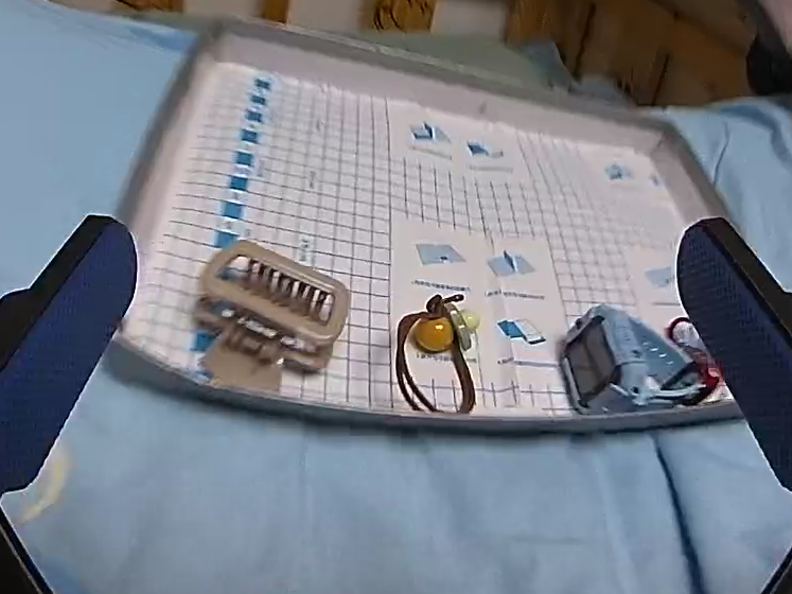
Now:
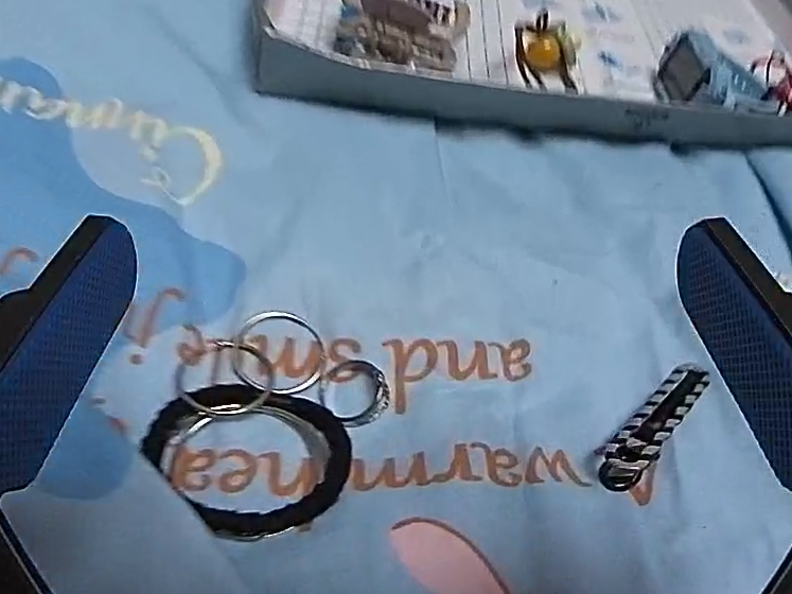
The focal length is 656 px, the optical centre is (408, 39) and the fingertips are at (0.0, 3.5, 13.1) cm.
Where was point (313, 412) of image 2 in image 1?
out of view
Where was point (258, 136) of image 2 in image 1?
[107, 445]
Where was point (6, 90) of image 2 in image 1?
out of view
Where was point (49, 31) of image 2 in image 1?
out of view
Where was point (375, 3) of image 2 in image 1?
[241, 291]
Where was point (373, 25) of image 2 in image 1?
[237, 321]
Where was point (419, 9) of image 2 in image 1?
[290, 296]
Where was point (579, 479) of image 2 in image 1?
out of view
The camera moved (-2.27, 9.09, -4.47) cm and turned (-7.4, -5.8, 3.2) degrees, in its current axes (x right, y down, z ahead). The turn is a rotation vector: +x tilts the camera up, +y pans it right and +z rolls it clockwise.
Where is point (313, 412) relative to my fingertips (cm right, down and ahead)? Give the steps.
In image 1: out of view, so can't triangulate
Estimated depth ≈ 16.6 cm
Right of the camera ≈ -2.7 cm
Down from the camera ≈ 10.7 cm
From the fingertips = (right, down, depth) - fingertips = (-2.7, 10.7, 16.6) - (0.0, 3.5, 13.1) = (-2.7, 7.2, 3.5) cm
Is that point where the fingertips would close? no
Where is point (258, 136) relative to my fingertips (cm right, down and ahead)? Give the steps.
In image 1: (107, 445)
Lens distortion: too large to triangulate
Estimated depth ≈ 27.0 cm
Right of the camera ≈ -6.3 cm
Down from the camera ≈ 4.1 cm
From the fingertips = (right, down, depth) - fingertips = (-6.3, 4.1, 27.0) - (0.0, 3.5, 13.1) = (-6.3, 0.6, 13.9) cm
Is that point where the fingertips would close? no
